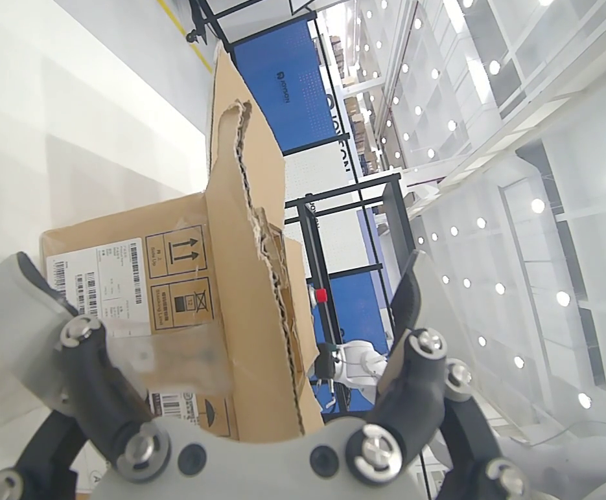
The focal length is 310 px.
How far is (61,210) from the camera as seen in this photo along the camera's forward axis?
259 mm

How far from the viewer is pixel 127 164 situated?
0.372 m

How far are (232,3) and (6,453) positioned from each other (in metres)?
3.977

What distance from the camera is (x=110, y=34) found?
1.377 m

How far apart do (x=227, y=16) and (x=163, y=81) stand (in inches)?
77.16

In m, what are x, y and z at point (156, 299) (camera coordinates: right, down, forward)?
(-0.101, 0.035, 0.204)

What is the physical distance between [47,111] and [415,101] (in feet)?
22.463

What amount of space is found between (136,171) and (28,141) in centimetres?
15.8

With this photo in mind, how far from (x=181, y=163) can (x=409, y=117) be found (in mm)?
6471

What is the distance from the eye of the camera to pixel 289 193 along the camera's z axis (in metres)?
3.501

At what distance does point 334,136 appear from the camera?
3425 millimetres

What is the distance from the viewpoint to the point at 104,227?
219 mm

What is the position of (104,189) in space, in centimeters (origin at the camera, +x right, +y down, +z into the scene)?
(-22.4, -6.9, 32.1)

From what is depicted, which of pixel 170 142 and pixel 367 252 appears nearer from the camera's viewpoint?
pixel 170 142

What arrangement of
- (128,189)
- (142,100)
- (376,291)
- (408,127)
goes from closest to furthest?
1. (128,189)
2. (142,100)
3. (376,291)
4. (408,127)

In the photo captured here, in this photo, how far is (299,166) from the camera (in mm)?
3485

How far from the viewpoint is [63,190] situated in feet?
0.867

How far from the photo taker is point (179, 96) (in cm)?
206.9

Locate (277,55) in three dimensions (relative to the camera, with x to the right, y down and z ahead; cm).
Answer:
(-28.5, -228.3, 352.0)

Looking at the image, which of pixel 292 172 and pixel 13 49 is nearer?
pixel 13 49

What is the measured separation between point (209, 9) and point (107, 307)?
3.759 meters

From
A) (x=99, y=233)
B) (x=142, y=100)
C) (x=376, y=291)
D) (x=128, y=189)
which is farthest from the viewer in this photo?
(x=376, y=291)

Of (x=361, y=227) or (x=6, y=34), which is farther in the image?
(x=361, y=227)
